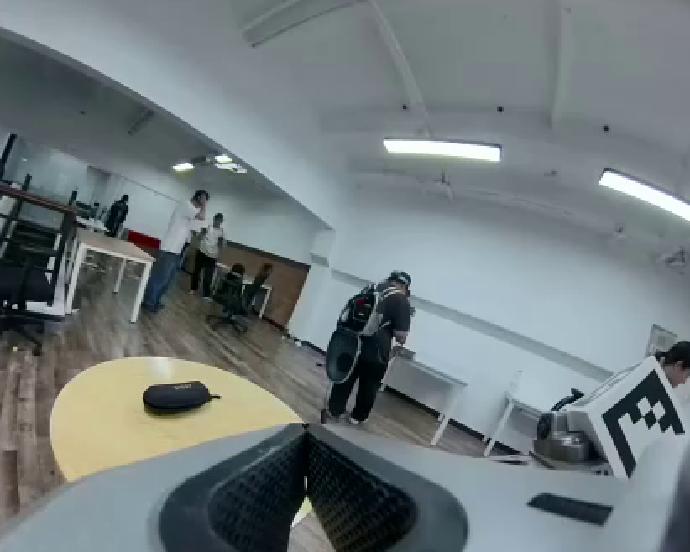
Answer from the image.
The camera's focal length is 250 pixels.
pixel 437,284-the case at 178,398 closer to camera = the case at 178,398
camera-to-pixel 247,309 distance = 3.6 meters
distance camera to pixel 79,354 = 1.2 meters
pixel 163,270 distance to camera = 2.9 meters
